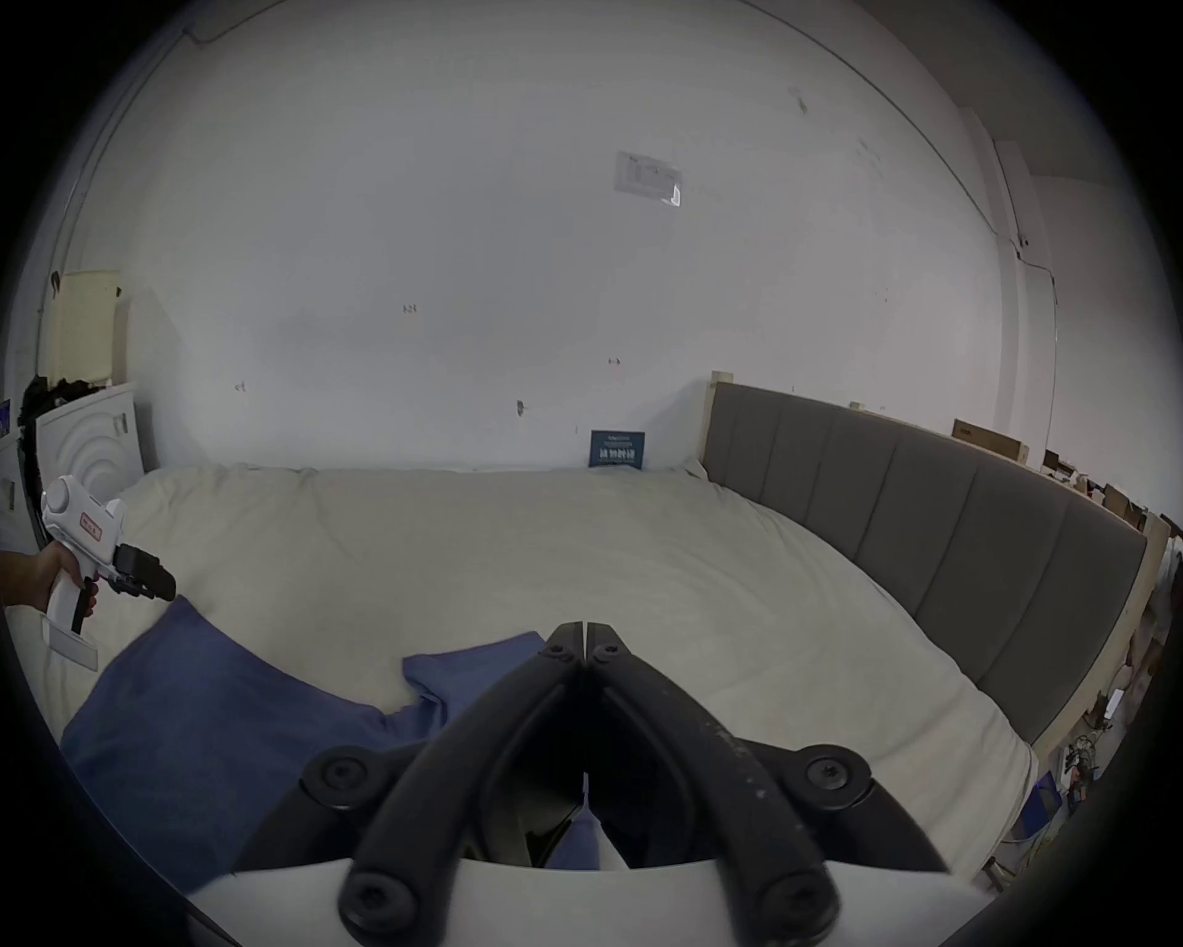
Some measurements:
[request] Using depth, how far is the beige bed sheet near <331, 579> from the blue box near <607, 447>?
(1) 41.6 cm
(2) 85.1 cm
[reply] 2
